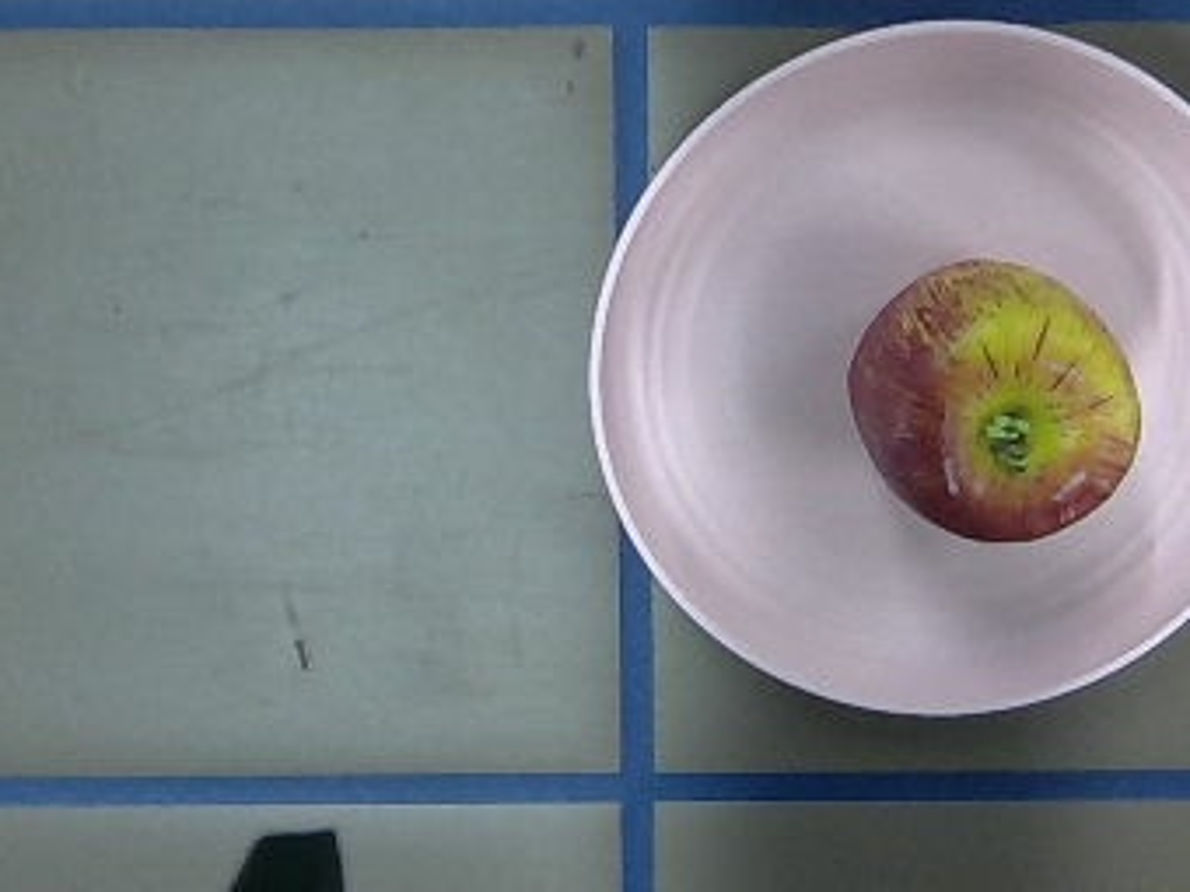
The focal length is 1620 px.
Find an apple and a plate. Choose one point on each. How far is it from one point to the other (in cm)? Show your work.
Apple: at (992, 390), depth ≈ 40.4 cm
Plate: at (908, 152), depth ≈ 46.1 cm
Offset in the image plane ≈ 6.5 cm
Depth offset = 46.1 - 40.4 = 5.7 cm
Straight-line distance = sqrt(offset in the image plane^2 + depth offset^2) = sqrt(6.5^2 + 5.7^2) = 8.6 cm
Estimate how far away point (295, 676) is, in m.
0.50
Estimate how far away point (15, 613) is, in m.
0.49
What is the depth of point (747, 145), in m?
0.45
